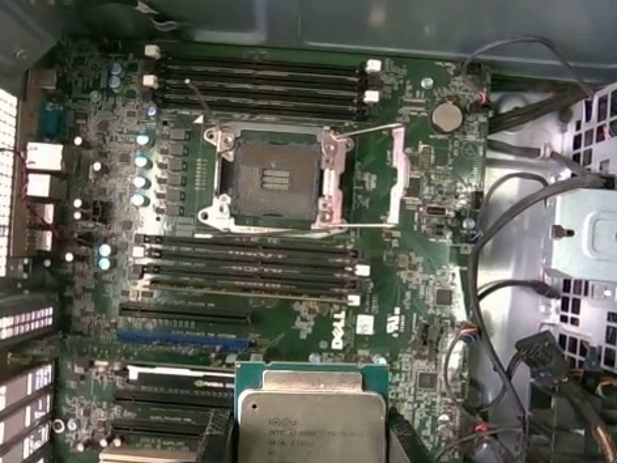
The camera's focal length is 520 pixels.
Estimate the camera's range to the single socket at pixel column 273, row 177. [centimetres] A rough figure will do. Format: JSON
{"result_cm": 36}

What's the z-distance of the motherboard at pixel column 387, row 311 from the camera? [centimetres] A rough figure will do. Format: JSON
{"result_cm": 36}

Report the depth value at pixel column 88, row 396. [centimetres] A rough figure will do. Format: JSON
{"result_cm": 35}

